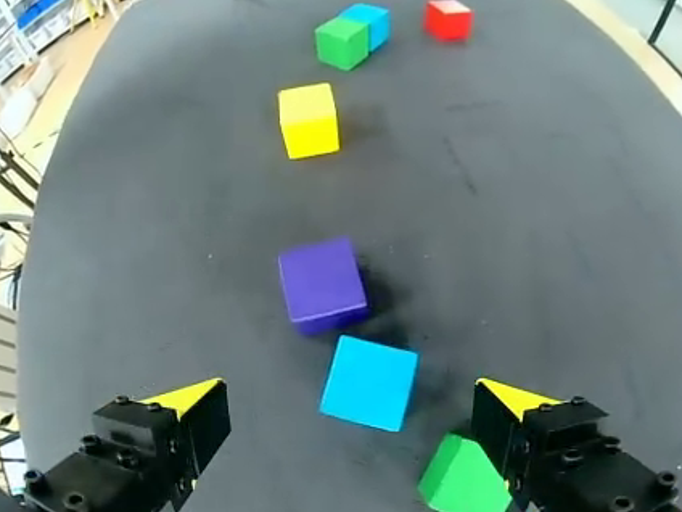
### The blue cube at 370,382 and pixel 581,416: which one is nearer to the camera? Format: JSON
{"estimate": "pixel 581,416"}

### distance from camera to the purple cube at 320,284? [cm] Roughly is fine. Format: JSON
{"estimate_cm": 13}

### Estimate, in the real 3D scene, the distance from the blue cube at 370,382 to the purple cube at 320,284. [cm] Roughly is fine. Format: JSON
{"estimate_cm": 4}

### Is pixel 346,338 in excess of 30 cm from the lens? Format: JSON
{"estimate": false}

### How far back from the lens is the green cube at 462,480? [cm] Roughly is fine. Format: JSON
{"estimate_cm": 10}

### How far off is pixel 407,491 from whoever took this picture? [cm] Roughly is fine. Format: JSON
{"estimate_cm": 12}

